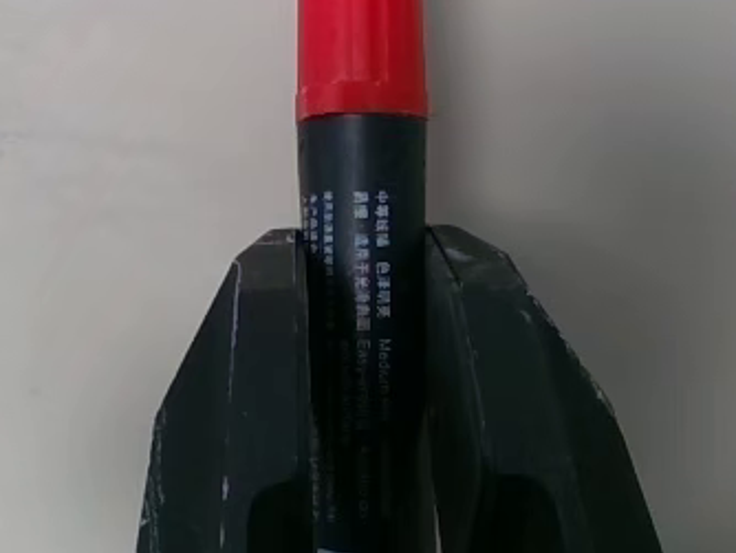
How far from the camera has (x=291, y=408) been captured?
86mm

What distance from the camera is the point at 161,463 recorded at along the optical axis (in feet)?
0.277

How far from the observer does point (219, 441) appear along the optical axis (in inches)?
3.32

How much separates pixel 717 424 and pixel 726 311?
0.057ft

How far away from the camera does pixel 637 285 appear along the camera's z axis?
14.0 cm

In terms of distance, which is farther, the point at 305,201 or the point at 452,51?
the point at 452,51

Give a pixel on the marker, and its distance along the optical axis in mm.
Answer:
[366, 188], 113 mm

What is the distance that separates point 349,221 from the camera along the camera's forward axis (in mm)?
112

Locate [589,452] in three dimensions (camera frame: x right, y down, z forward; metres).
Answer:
(0.020, 0.016, 0.084)

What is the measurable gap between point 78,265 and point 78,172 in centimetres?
1.4

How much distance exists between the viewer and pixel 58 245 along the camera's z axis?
13.0 cm

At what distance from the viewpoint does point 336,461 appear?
0.111 meters

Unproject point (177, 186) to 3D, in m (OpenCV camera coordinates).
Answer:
(-0.030, -0.014, 0.132)

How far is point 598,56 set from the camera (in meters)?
0.139

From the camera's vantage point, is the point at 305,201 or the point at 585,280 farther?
the point at 585,280

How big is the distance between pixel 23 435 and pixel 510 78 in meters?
0.093

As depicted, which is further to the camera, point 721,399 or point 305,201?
point 721,399

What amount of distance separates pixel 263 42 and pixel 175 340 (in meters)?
0.048
